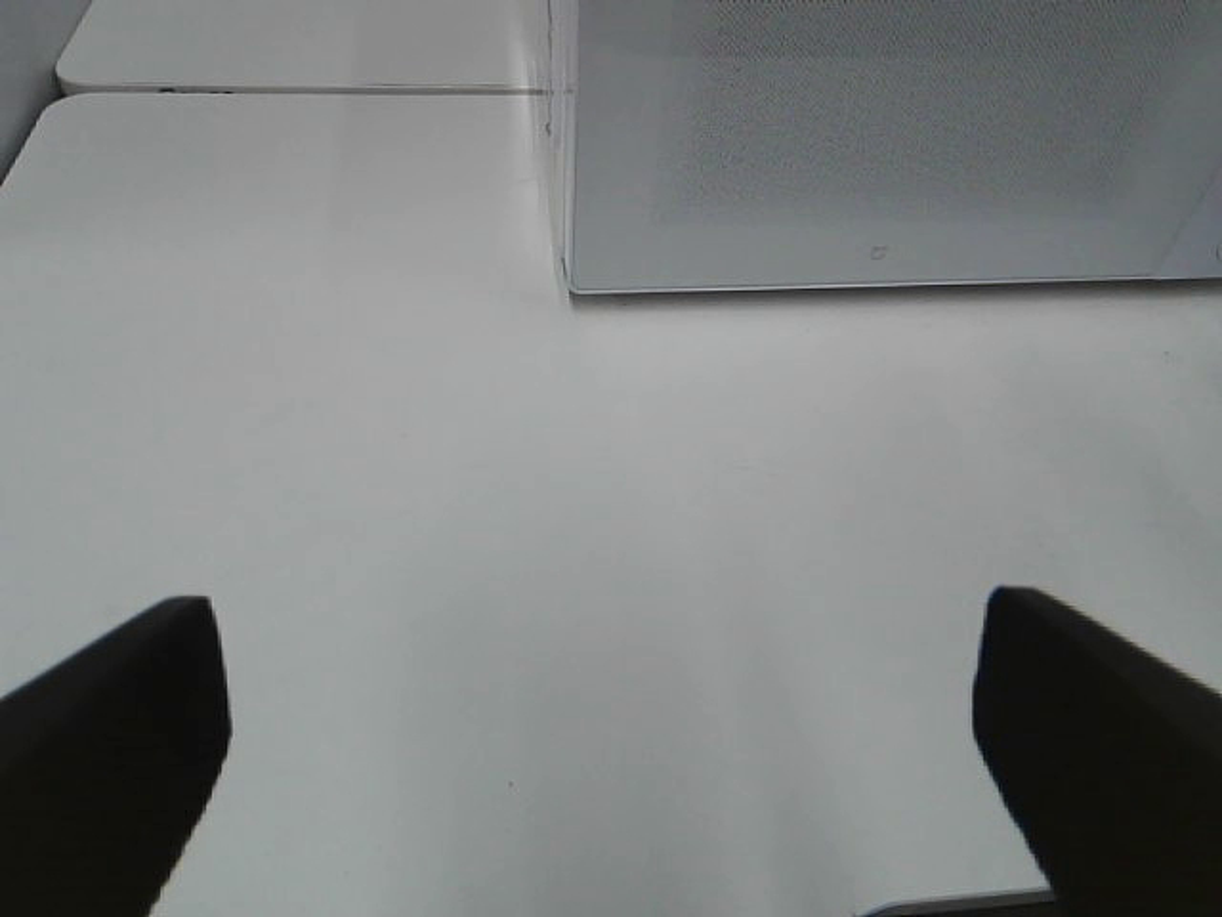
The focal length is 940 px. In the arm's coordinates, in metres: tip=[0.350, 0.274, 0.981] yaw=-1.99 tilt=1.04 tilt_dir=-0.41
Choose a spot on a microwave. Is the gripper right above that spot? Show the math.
Microwave: pixel (749, 144)
Spot straight below the gripper: below the picture
Error right in the picture ≈ 0.071 m
Error up in the picture ≈ 0.344 m
Picture right, in the arm's axes = (cos(yaw), sin(yaw)) = (cos(-1.99), sin(-1.99)) = (-0.407, -0.913)
Picture up, in the arm's axes = (-sin(yaw), cos(yaw)) = (0.913, -0.407)
Move = error right × picture right + error up × picture up = 0.071 × (-0.407, -0.913) + 0.344 × (0.913, -0.407) = (0.285, -0.205) m
Goal = tip + move = (0.350, 0.274) + (0.285, -0.205) = (0.635, 0.069) m
Length of the move = √(0.285² + (-0.205)²) = 0.351 m
Lined up (within 0.02 m)? 0.351 ≥ 0.02, so no
